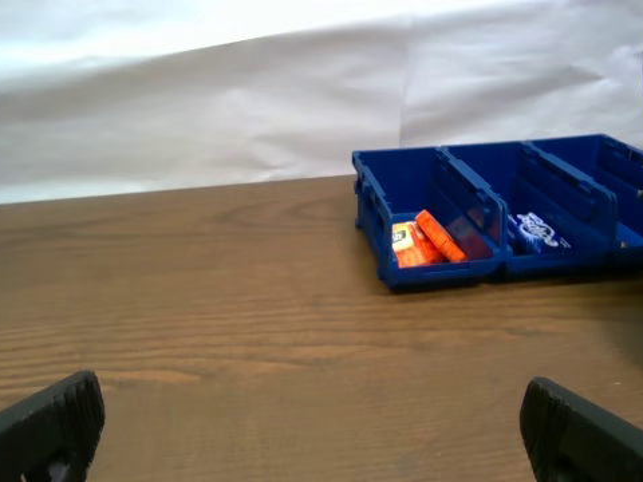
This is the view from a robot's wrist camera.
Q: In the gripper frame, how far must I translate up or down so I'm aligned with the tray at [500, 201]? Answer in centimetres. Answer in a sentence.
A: The TCP, moving up or down in gripper coordinates to center on the tray at [500, 201], needs to go 5.7cm down.
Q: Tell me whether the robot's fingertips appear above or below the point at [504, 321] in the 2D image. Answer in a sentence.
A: The robot's fingertips appear below the point at [504, 321] in the 2D image.
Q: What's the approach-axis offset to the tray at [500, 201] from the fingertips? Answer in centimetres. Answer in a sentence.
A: Along the tool axis, the tray at [500, 201] sits beyond the tool tip by 27.8cm.
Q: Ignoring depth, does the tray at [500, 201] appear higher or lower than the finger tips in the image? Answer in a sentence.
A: In the image, the tray at [500, 201] appears higher than the finger tips.
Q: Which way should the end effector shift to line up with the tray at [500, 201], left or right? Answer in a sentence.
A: With respect to the fingers, the tray at [500, 201] is located on the right.
